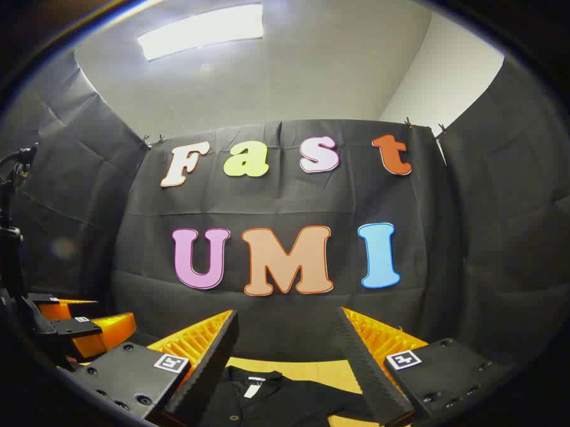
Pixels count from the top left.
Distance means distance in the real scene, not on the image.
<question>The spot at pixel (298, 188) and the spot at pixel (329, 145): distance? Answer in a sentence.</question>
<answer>In the real scene, the spot at pixel (298, 188) and the spot at pixel (329, 145) are separated by 13.2 inches, point to point.</answer>
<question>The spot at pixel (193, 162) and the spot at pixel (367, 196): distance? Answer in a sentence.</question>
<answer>In the real scene, the spot at pixel (193, 162) and the spot at pixel (367, 196) are separated by 36.4 inches, point to point.</answer>
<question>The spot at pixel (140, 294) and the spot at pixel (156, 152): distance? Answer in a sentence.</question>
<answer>In the real scene, the spot at pixel (140, 294) and the spot at pixel (156, 152) are separated by 40.1 inches, point to point.</answer>
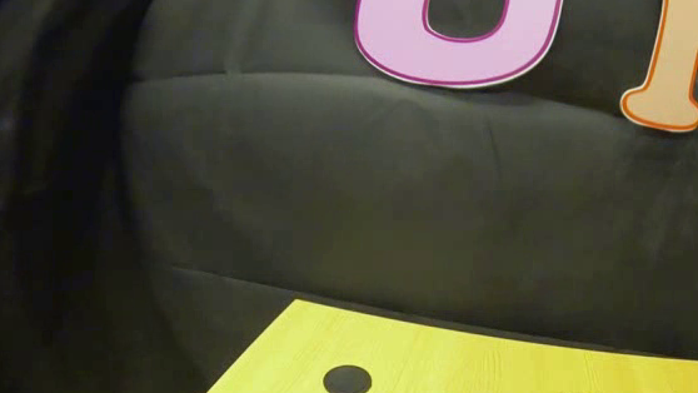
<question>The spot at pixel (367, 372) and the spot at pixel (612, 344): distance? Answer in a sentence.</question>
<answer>In the real scene, the spot at pixel (367, 372) and the spot at pixel (612, 344) are separated by 14.5 inches, point to point.</answer>
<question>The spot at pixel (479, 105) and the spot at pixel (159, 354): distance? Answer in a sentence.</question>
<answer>In the real scene, the spot at pixel (479, 105) and the spot at pixel (159, 354) are separated by 30.7 inches, point to point.</answer>
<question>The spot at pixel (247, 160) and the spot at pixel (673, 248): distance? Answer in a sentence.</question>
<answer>In the real scene, the spot at pixel (247, 160) and the spot at pixel (673, 248) are separated by 24.4 inches, point to point.</answer>
